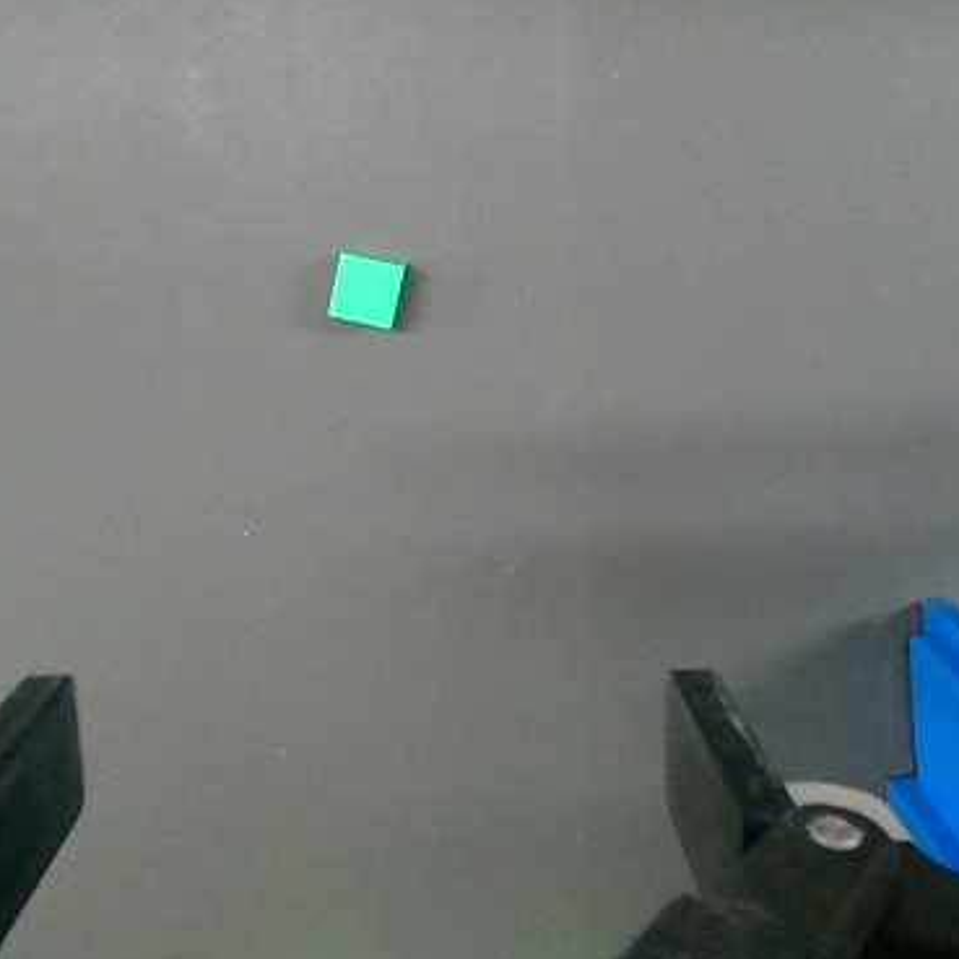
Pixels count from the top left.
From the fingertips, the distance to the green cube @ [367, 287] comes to 39.4 centimeters.
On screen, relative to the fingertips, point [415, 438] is higher.
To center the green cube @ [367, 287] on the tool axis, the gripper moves 2.9 centimeters to the left and 6.7 centimeters up.
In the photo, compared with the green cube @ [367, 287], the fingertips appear lower.
